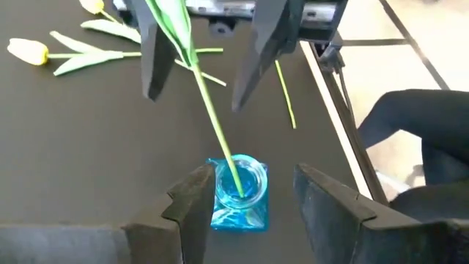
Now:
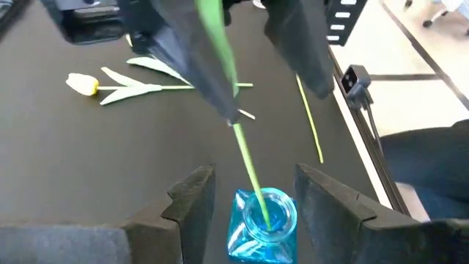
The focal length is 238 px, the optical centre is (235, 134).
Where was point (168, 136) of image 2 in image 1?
[134, 107]
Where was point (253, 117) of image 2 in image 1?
[224, 84]
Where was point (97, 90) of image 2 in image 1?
[47, 59]
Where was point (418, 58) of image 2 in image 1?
[389, 23]
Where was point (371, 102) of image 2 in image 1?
[343, 65]
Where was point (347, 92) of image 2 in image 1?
[320, 55]
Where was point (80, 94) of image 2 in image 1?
[27, 64]
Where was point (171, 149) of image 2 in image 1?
[139, 122]
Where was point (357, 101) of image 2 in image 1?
[329, 65]
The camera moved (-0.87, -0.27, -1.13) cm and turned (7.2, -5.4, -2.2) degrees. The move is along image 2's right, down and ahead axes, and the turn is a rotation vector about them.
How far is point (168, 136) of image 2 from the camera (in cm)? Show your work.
In image 1: (134, 107)
Lens distortion: small
Without the rotation = (134, 107) rotated by (-7.2, 5.4, 2.2) degrees = (161, 134)
Shift in x = 161 - 168 = -7 px, too small to triangulate
Depth by eye ≈ 38.5 cm
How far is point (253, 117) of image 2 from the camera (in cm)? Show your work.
In image 1: (224, 84)
Lens distortion: small
Without the rotation = (224, 84) rotated by (-7.2, 5.4, 2.2) degrees = (248, 115)
Shift in x = 248 - 253 = -5 px, too small to triangulate
Depth by eye ≈ 41.6 cm
